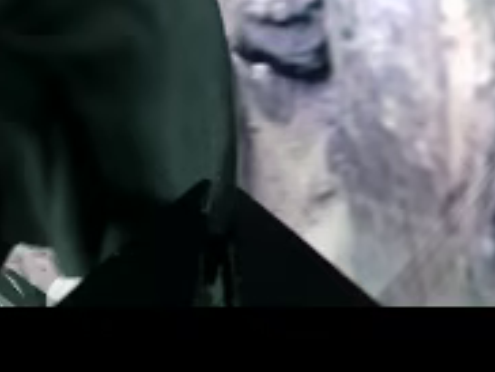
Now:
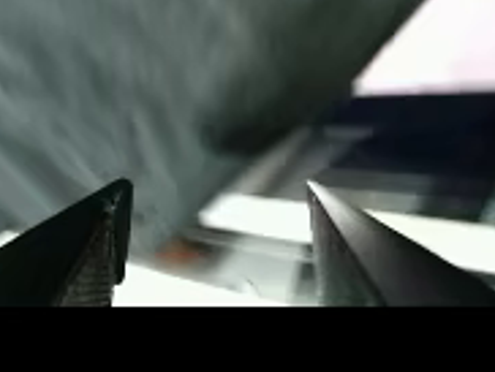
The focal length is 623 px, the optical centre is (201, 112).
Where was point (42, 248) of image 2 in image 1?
on the gripper
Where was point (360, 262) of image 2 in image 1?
on the gripper
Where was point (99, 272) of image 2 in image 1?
on the gripper
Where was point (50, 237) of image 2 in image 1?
on the gripper
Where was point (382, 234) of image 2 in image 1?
on the gripper
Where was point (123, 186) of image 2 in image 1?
on the gripper
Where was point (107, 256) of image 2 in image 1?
on the gripper
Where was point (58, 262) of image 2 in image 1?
on the gripper
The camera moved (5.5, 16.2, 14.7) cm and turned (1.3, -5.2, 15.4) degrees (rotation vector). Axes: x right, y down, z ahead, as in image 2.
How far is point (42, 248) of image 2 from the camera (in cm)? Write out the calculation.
In image 1: it moves with the camera, so can't triangulate
Estimated depth ≈ 14.5 cm
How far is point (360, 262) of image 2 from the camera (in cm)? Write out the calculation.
In image 1: it moves with the camera, so can't triangulate
Estimated depth ≈ 14.4 cm
